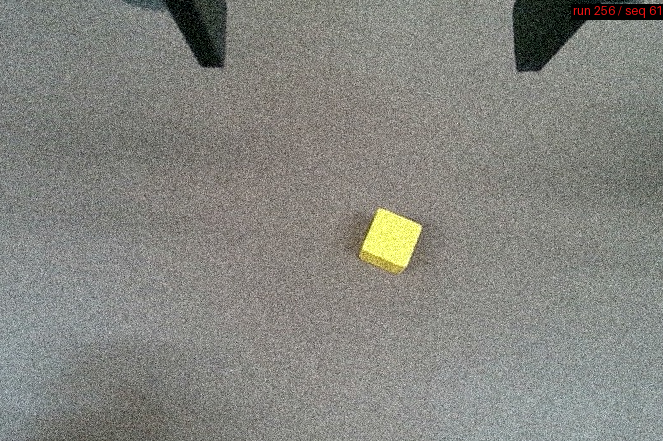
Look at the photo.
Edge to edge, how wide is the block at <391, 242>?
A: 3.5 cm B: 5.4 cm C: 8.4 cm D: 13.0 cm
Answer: B
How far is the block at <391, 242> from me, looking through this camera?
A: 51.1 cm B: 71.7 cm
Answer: A
